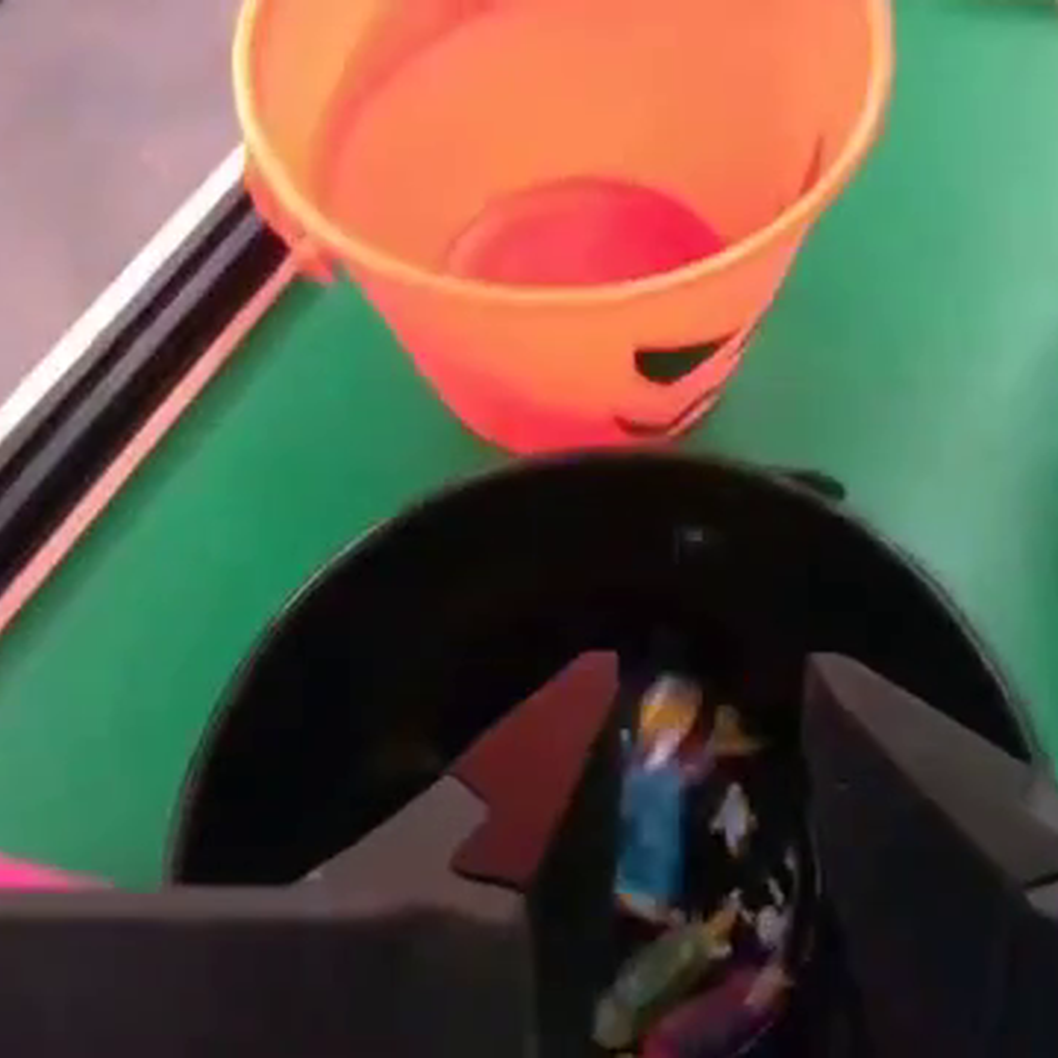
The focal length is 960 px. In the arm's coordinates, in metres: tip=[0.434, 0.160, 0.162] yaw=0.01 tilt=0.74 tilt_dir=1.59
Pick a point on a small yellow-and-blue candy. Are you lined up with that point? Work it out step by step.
Small yellow-and-blue candy: pixel (662, 771)
Spot straight below the gripper: (687, 829)
Gap right in the picture ≈ -0.007 m
Gap up in the picture ≈ 0.015 m
Picture right, in the arm's axes = (cos(yaw), sin(yaw)) = (cos(0.01), sin(0.01)) = (1.000, 0.010)
Picture up, in the arm's axes = (-sin(yaw), cos(yaw)) = (-0.010, 1.000)
Move = gap right × picture right + gap up × picture up = -0.007 × (1.000, 0.010) + 0.015 × (-0.010, 1.000) = (-0.007, 0.015) m
New position = tip + move = (0.434, 0.160) + (-0.007, 0.015) = (0.427, 0.175) m
Distance to move = √((-0.007)² + 0.015²) = 0.017 m
Lined up (within 0.02 m)? 0.017 < 0.02, so yes
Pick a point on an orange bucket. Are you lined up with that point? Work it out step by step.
Orange bucket: pixel (571, 239)
Spot straight below the gripper: (687, 829)
Gap right in the picture ≈ -0.035 m
Gap up in the picture ≈ 0.191 m
Picture right, in the arm's axes = (cos(yaw), sin(yaw)) = (cos(0.01), sin(0.01)) = (1.000, 0.010)
Picture up, in the arm's axes = (-sin(yaw), cos(yaw)) = (-0.010, 1.000)
Move = gap right × picture right + gap up × picture up = -0.035 × (1.000, 0.010) + 0.191 × (-0.010, 1.000) = (-0.037, 0.191) m
New position = tip + move = (0.434, 0.160) + (-0.037, 0.191) = (0.397, 0.351) m
Distance to move = √((-0.037)² + 0.191²) = 0.195 m
Lined up (within 0.02 m)? 0.195 ≥ 0.02, so no
